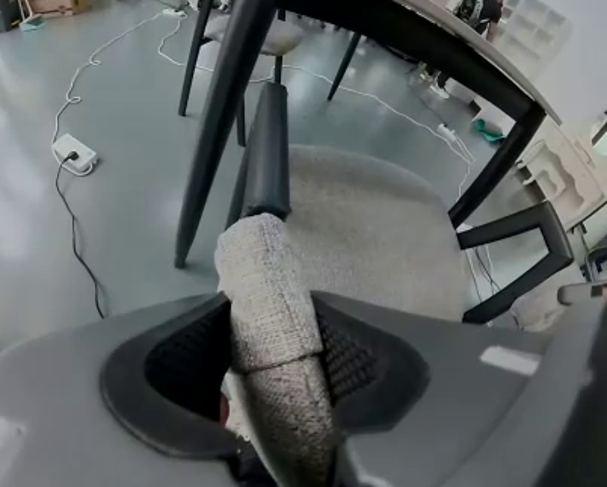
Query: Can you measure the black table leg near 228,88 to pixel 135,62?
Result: 55.5 inches.
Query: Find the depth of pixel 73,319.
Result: 17.6 inches.
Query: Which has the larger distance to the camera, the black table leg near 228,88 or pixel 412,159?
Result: Pixel 412,159.
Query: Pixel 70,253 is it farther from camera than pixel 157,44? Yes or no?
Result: No.
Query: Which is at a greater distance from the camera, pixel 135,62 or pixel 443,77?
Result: Pixel 443,77.
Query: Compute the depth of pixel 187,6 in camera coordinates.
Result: 53.9 inches.
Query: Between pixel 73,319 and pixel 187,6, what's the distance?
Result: 117.5 inches.
